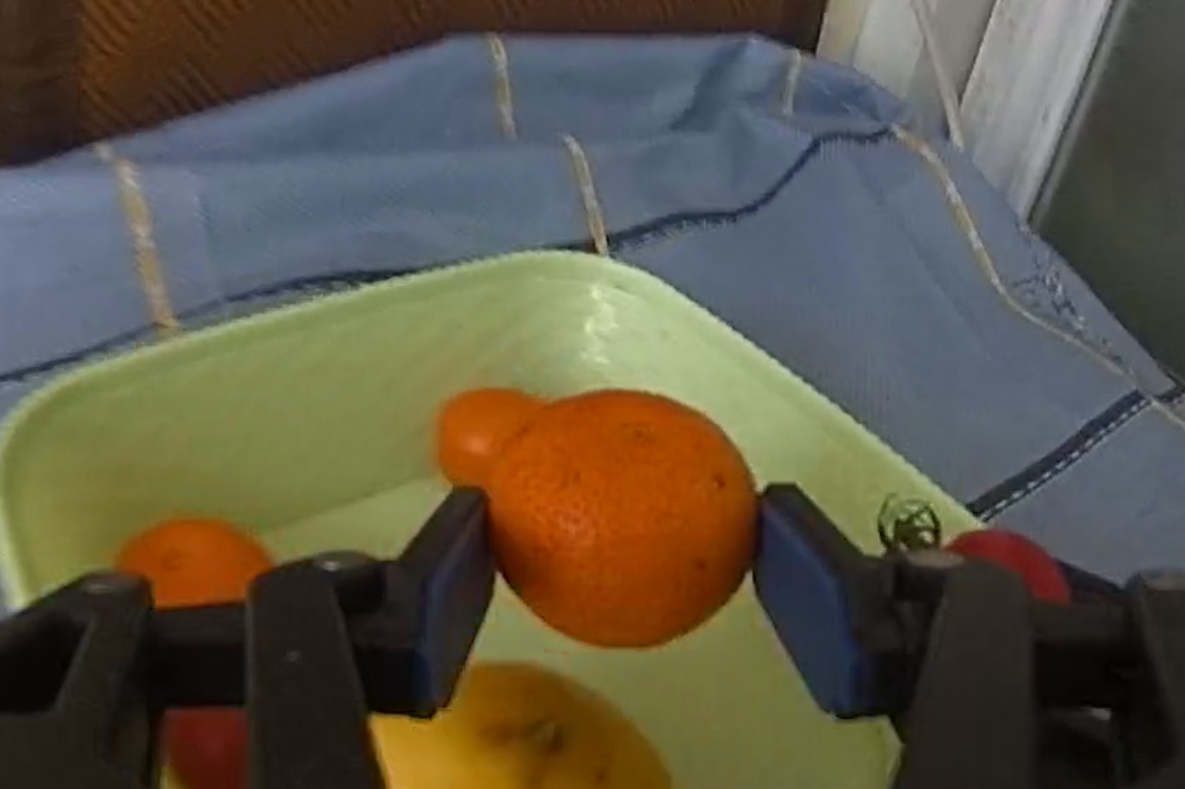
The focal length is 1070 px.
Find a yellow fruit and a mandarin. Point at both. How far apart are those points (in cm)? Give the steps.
Yellow fruit: pixel (528, 754), depth: about 14.3 cm
Mandarin: pixel (621, 518), depth: about 13.6 cm
Offset across the image: about 4.1 cm
Depth offset = 14.3 - 13.6 = 0.7 cm
Total distance = sqrt(offset across the image^2 + depth offset^2) = sqrt(4.1^2 + 0.7^2) = 4.2 cm
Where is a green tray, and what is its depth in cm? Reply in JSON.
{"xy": [72, 425], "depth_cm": 19.8}
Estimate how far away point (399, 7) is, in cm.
38.7
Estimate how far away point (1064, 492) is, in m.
0.312
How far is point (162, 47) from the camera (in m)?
0.339
